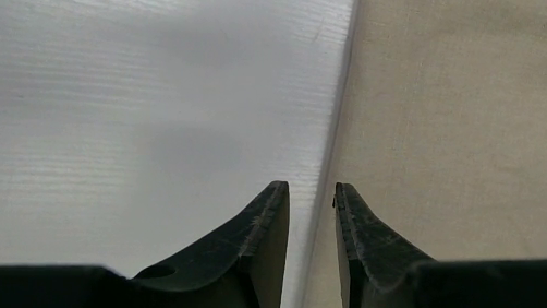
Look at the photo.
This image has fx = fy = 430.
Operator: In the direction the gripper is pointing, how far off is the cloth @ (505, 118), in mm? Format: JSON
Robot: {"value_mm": 105}
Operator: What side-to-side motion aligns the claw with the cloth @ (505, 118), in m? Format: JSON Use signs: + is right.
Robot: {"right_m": 0.121}
